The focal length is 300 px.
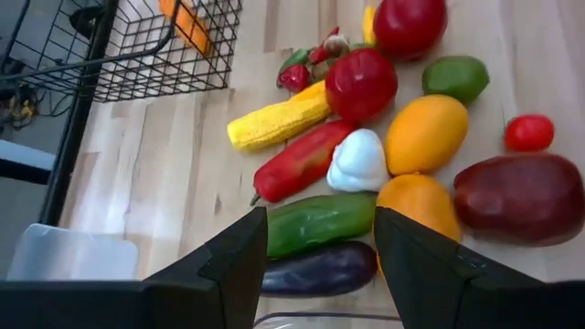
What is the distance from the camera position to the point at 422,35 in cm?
27.1

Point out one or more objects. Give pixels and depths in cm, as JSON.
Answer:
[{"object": "eggplant", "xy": [320, 268], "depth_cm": 25.1}]

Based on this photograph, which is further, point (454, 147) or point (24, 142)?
point (24, 142)

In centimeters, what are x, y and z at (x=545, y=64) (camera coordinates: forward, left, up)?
(26.4, -22.5, 9.3)

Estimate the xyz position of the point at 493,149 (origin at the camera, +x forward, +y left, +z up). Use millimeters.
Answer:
(260, -175, 16)

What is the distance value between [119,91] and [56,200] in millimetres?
188

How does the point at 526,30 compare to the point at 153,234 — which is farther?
the point at 153,234

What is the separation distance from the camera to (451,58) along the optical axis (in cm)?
25.7

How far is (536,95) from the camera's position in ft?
0.85

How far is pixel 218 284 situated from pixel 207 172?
32.0cm

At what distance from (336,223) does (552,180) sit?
0.15 meters

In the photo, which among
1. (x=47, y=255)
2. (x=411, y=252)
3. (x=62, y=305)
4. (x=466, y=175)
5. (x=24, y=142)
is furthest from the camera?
(x=24, y=142)

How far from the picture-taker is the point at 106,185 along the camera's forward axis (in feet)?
1.38

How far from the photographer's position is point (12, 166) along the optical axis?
4.537 feet

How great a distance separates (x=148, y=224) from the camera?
374 mm

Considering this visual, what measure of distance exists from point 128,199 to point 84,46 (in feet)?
1.08

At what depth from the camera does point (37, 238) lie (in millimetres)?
362

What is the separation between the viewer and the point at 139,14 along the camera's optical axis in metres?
0.51
